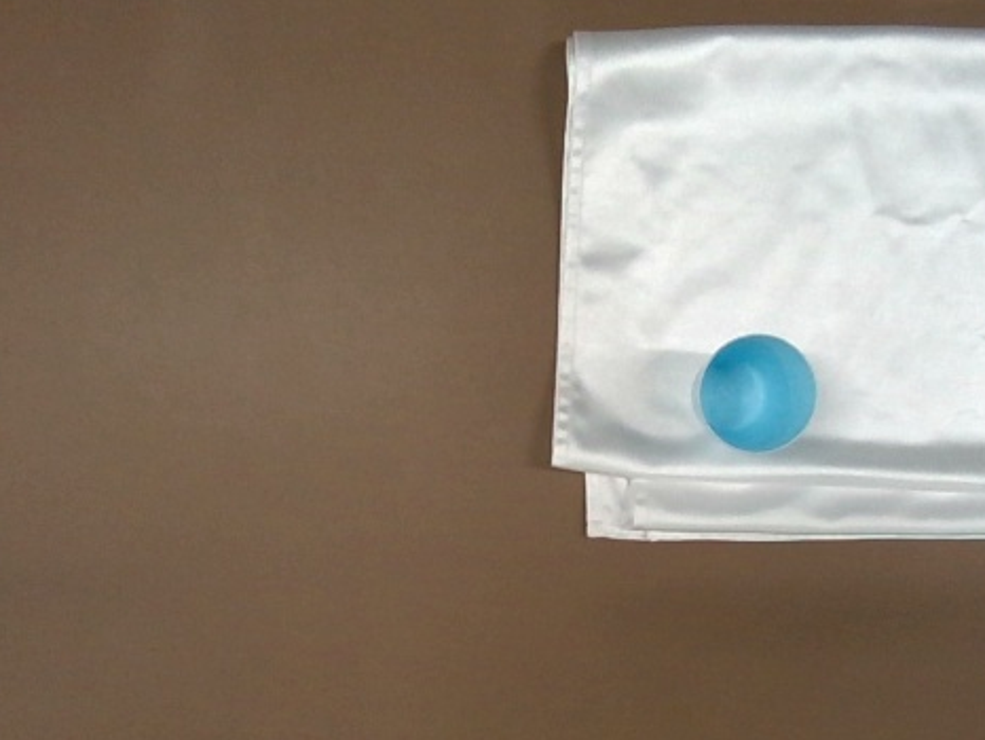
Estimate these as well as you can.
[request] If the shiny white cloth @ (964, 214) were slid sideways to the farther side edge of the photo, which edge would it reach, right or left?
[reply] Left.
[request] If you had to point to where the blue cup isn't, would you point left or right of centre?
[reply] Left.
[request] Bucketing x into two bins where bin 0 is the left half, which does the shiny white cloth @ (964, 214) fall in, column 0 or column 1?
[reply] Column 1.
